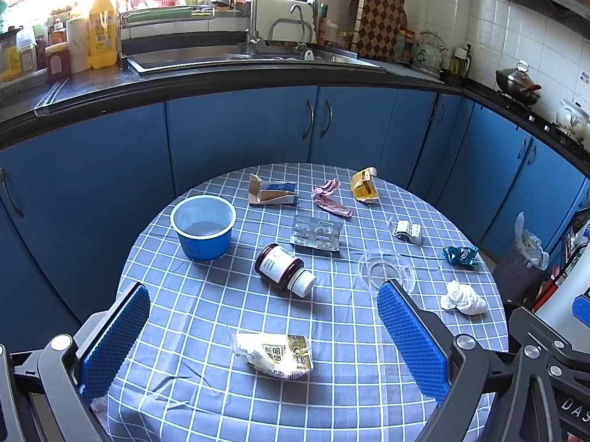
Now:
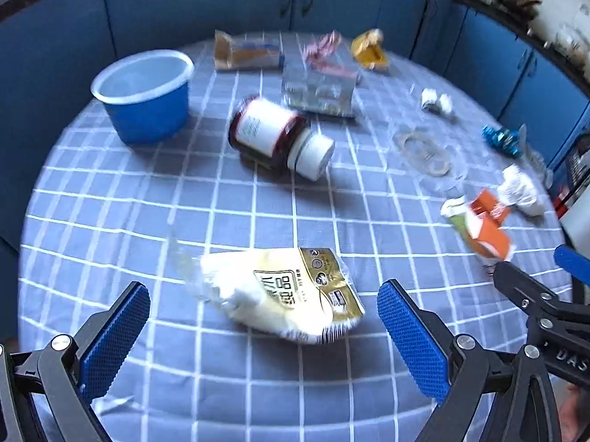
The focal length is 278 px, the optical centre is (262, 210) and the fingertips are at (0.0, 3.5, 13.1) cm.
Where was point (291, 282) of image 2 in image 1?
[280, 351]
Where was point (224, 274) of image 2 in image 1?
[247, 343]
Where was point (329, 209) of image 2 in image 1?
[309, 314]
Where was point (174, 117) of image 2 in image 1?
[222, 247]
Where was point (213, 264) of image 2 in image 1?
[241, 339]
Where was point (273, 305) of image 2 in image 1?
[269, 359]
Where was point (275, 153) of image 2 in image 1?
[281, 281]
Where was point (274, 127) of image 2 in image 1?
[282, 266]
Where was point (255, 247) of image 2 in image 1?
[264, 332]
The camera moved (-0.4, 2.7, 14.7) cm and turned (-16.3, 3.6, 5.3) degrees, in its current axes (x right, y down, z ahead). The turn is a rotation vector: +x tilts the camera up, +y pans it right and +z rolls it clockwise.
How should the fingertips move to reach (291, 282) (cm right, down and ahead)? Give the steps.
Same point in image 1: (280, 351)
Lens distortion: too large to triangulate
Depth by eye ≈ 13.2 cm
Right of the camera = (x - centre x) · depth / focal length = (291 - 262) · 13.2 / 278 = 1.4 cm
Down from the camera = (y - centre y) · depth / focal length = (282 - 210) · 13.2 / 278 = 3.4 cm
From the fingertips = (right, down, depth) - fingertips = (1.4, 3.4, 13.2) - (0.0, 3.5, 13.1) = (1.4, -0.1, 0.1) cm
Is that point where the fingertips would close? yes
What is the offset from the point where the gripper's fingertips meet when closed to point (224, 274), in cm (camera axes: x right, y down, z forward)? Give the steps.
Same point in image 1: (247, 343)
Lens distortion: too large to triangulate
Depth by eye ≈ 12.5 cm
Right of the camera = (x - centre x) · depth / focal length = (224 - 262) · 12.5 / 278 = -1.7 cm
Down from the camera = (y - centre y) · depth / focal length = (274 - 210) · 12.5 / 278 = 2.9 cm
From the fingertips = (right, down, depth) - fingertips = (-1.7, 2.9, 12.5) - (0.0, 3.5, 13.1) = (-1.7, -0.6, -0.6) cm
Is that point where the fingertips would close? yes
